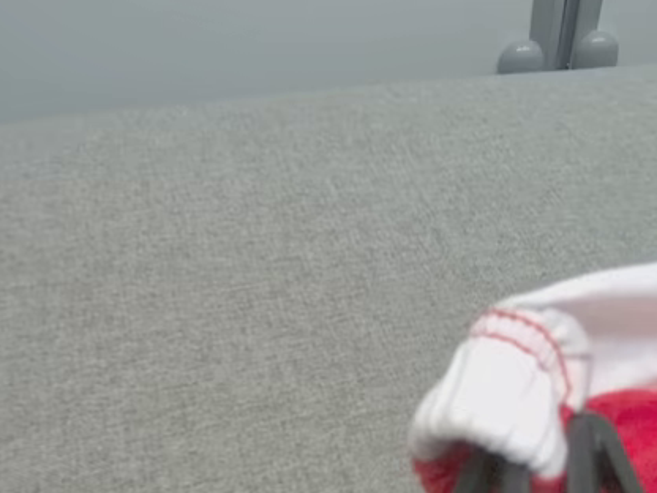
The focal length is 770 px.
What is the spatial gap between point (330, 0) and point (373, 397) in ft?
1.52

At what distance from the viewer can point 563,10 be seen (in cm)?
65.2

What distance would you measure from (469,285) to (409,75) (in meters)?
0.45

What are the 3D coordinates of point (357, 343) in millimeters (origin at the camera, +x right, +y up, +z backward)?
(8, -27, -220)

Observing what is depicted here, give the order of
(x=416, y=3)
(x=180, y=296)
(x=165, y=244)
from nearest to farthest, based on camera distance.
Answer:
(x=180, y=296) → (x=165, y=244) → (x=416, y=3)

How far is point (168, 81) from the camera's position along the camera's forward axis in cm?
63.7

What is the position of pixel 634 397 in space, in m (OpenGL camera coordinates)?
(0.047, -0.023, -0.115)

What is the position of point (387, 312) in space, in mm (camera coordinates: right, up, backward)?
(17, -19, -230)

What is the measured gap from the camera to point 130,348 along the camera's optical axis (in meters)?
0.23

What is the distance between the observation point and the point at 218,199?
0.28 m

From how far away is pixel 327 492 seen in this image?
0.18 m

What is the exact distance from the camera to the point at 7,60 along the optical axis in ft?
2.02

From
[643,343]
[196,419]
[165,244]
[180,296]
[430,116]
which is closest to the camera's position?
[643,343]

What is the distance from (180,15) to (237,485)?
47.8 cm

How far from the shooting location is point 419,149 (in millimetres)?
306

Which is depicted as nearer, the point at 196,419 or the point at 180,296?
the point at 196,419

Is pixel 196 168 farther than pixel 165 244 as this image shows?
Yes

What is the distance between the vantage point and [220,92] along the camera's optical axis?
647 mm

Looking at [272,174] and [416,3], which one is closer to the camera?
[272,174]

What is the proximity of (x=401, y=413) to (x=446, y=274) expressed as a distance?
57 millimetres

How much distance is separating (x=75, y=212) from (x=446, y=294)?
0.13m

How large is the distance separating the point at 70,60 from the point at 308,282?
429 millimetres

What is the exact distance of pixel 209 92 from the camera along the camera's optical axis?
64.6 centimetres
